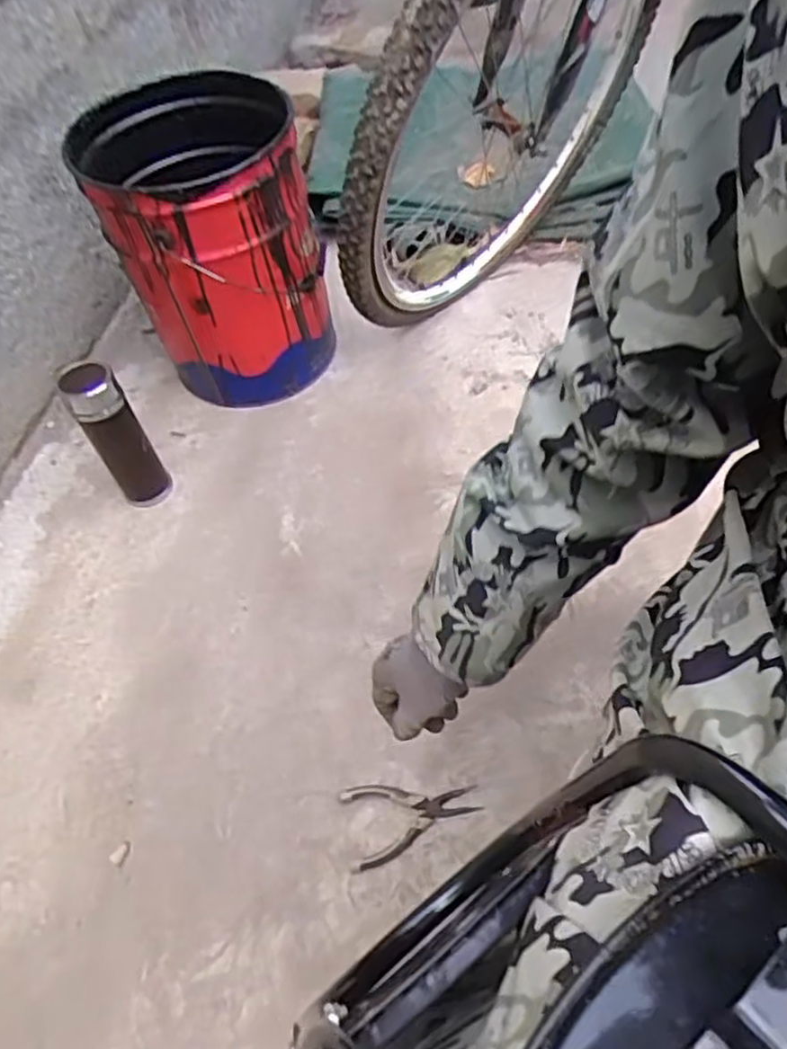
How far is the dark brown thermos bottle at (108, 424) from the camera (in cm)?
96.6
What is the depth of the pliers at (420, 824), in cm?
78.8
